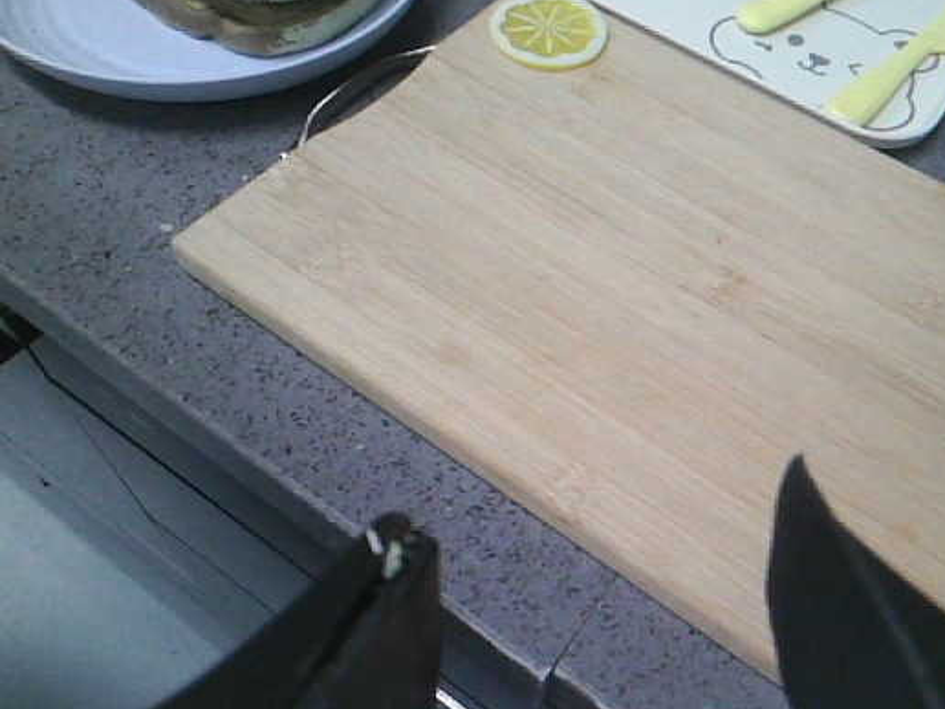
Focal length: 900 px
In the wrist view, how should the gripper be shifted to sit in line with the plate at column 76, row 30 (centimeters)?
Slide 25 centimetres to the left and 5 centimetres up.

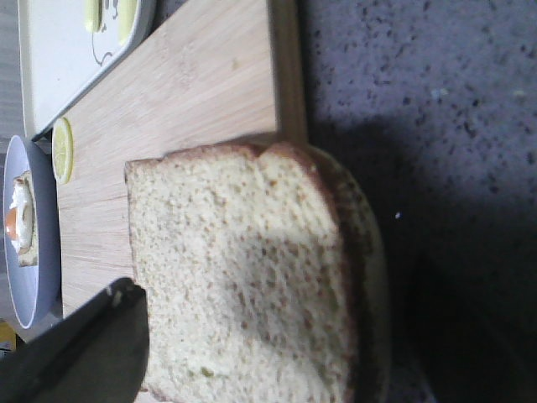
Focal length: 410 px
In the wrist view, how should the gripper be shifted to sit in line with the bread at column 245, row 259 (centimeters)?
Slide 1 centimetre to the left and 0 centimetres up.

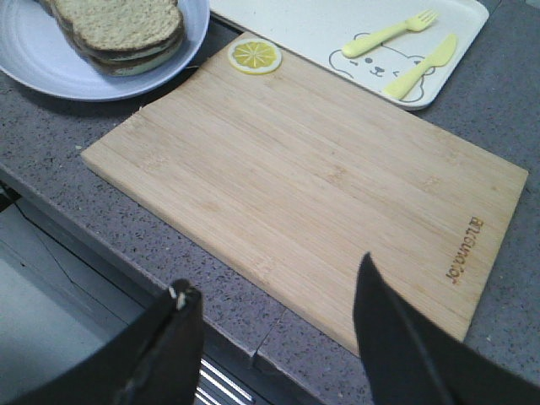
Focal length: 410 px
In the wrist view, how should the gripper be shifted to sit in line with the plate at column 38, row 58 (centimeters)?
Slide 25 centimetres to the left and 5 centimetres up.

